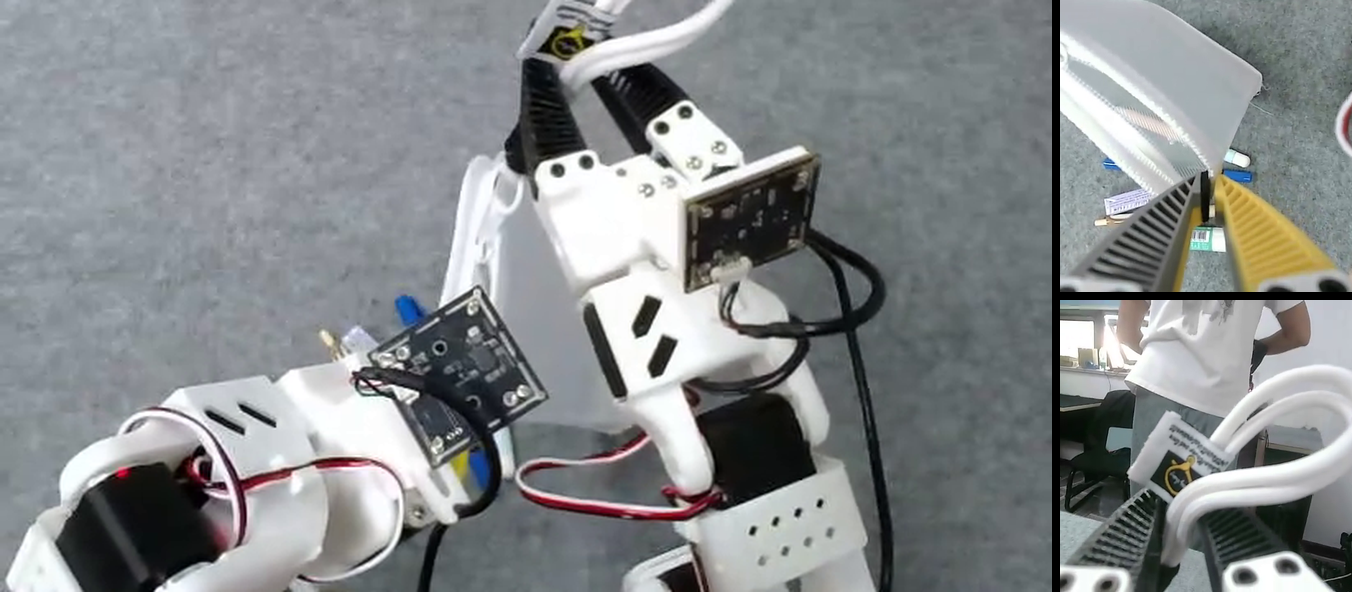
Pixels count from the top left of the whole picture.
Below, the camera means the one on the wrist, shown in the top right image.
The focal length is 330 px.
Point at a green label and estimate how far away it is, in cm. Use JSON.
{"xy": [1205, 238], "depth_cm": 28.1}
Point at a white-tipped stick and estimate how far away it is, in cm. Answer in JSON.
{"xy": [1236, 157], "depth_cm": 29.6}
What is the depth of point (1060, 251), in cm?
30.8
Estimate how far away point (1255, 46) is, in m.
0.32
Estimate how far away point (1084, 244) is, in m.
0.31
